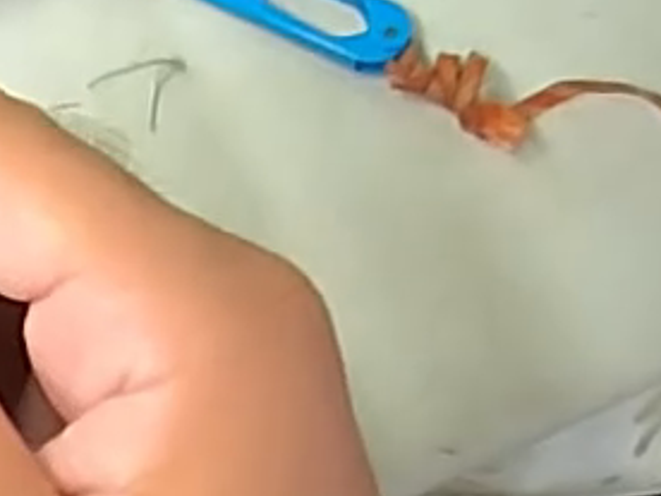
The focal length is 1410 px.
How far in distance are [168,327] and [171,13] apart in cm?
18.1

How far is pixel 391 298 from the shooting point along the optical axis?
1.029ft

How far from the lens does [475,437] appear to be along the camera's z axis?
12.12 inches

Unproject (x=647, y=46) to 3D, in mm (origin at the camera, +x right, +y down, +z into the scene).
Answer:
(73, -47, 334)

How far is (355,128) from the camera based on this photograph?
322 millimetres

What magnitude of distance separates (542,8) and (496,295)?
7.3cm

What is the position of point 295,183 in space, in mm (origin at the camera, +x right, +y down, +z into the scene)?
(-8, -15, 319)

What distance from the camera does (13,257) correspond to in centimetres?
16.9

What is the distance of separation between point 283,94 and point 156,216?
0.159 m

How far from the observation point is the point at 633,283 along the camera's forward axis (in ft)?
1.035

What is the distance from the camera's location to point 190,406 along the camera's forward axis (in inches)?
6.27

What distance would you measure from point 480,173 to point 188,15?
0.256ft

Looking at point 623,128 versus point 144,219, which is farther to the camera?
point 623,128

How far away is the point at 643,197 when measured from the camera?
321 mm

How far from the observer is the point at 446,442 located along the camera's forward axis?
1.008ft

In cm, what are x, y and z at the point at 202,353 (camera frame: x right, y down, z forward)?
(-1.5, 1.2, 16.1)

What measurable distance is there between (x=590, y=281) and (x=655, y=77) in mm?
53

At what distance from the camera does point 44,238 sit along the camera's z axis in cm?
16.7

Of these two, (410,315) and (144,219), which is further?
(410,315)

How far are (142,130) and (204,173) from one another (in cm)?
1.8

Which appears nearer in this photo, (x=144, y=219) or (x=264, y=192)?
(x=144, y=219)
